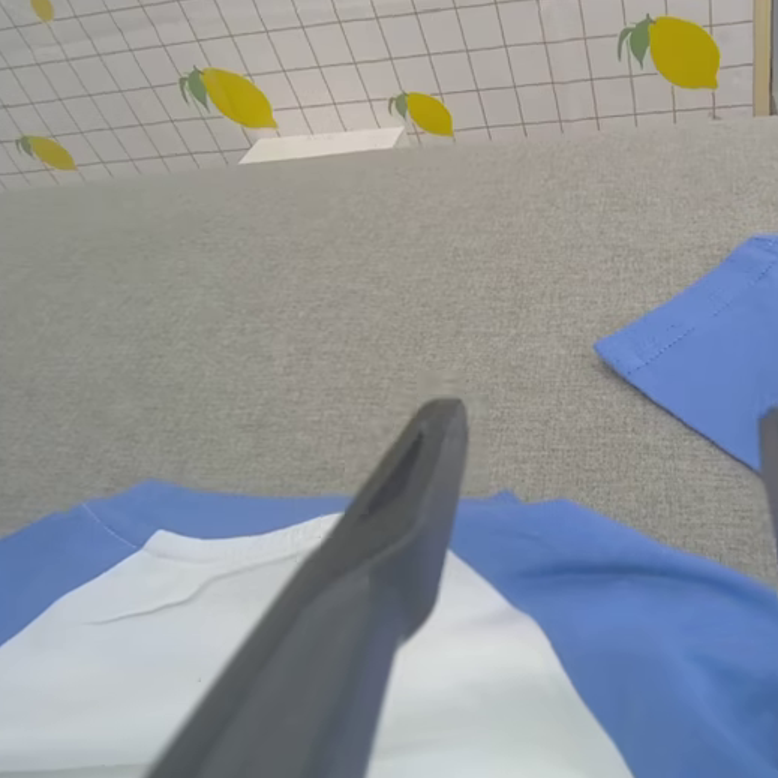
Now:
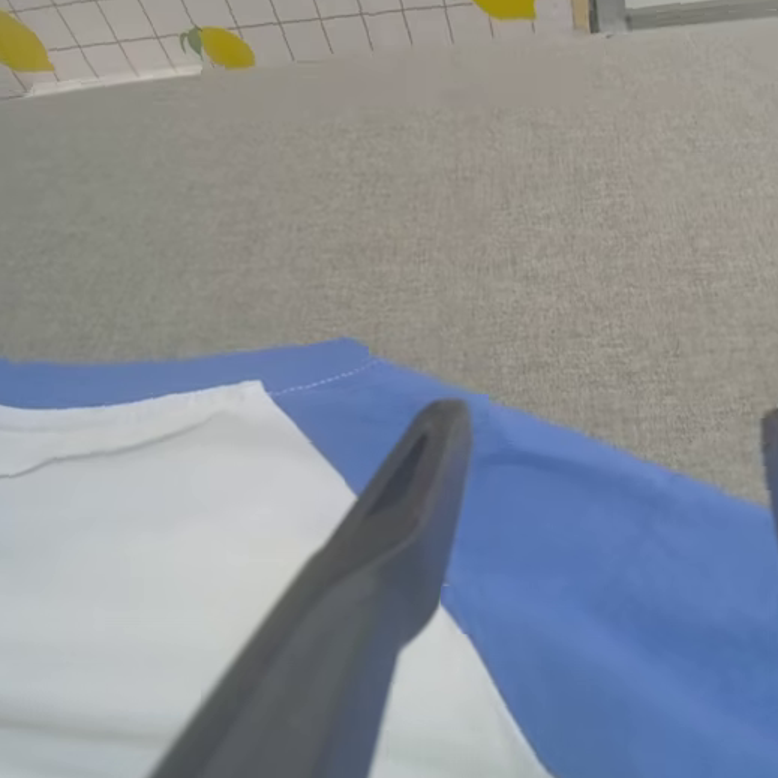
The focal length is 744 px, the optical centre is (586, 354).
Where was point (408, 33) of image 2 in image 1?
[594, 100]
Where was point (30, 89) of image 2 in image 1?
[255, 143]
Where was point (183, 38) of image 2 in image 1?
[391, 102]
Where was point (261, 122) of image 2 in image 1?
[512, 193]
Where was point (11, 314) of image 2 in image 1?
[309, 359]
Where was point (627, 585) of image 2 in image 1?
out of view
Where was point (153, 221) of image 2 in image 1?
[427, 282]
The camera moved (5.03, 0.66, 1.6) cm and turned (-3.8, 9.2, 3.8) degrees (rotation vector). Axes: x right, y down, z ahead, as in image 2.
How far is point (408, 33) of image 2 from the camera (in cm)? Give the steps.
In image 1: (594, 100)
Lens distortion: small
Corrected for the turn = (594, 100) rotated by (3.8, -9.2, -3.8) degrees = (453, 44)
Parallax in x = 453 - 408 = 45 px
Pixels from centre = 453 - 586 = -133 px
Depth = (focal length * move right - pixels from centre * move ahead) / parallax = (744 * 5.03 - (-133) * 1.6) / 45 = (3742.32 - (-212.8)) / 45 = 3955.12 / 45 = 87.9 cm
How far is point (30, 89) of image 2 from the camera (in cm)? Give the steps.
In image 1: (255, 143)
Lens distortion: too large to triangulate
Depth by eye ~ 88.8 cm
